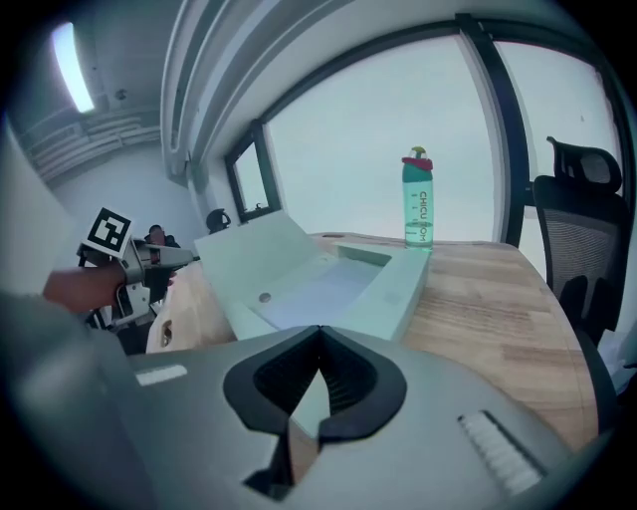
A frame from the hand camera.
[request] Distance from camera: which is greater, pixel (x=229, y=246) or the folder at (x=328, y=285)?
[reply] pixel (x=229, y=246)
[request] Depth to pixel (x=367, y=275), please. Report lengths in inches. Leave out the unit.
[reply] 11.9
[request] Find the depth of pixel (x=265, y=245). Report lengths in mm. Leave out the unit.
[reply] 418
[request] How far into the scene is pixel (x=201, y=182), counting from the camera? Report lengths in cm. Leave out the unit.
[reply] 194.4
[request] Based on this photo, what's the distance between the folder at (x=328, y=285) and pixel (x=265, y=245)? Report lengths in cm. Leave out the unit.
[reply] 22.8
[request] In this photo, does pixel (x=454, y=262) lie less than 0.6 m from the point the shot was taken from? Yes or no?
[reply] Yes.
